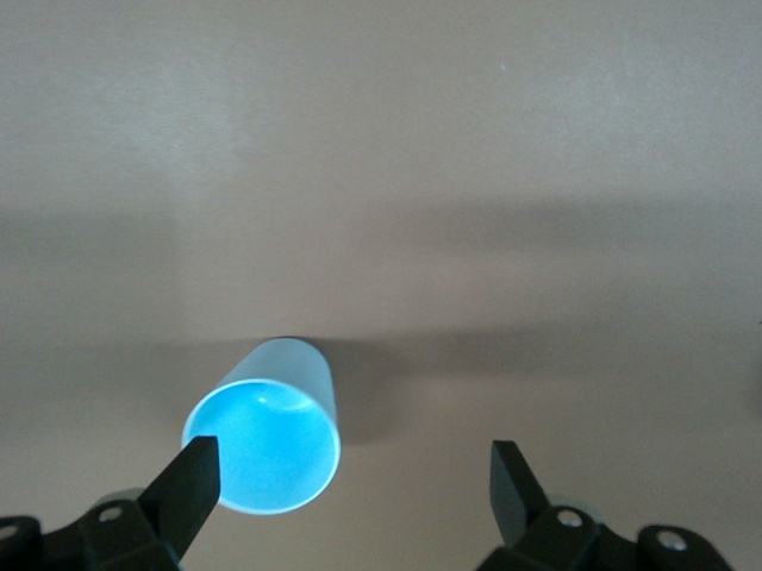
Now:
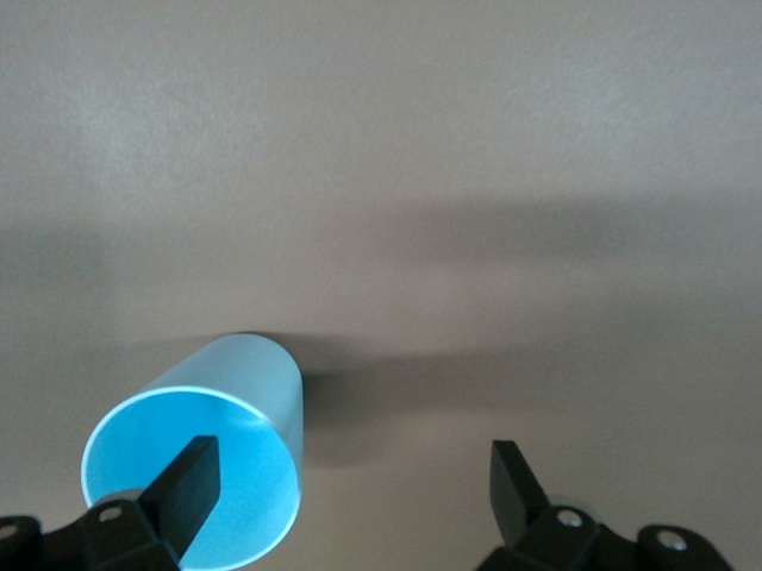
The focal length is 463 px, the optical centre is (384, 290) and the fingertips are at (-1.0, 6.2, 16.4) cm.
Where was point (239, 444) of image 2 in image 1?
[287, 424]
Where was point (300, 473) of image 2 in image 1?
[337, 442]
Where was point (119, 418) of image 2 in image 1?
[206, 406]
